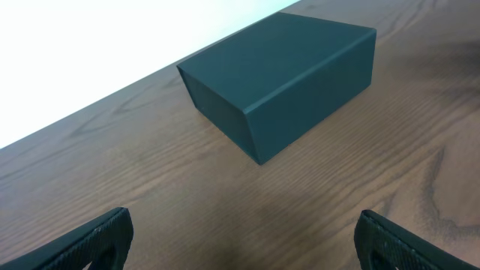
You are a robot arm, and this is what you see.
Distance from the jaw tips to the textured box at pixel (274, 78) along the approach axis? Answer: roughly 19.3 centimetres
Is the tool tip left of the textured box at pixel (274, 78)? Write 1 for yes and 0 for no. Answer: 1
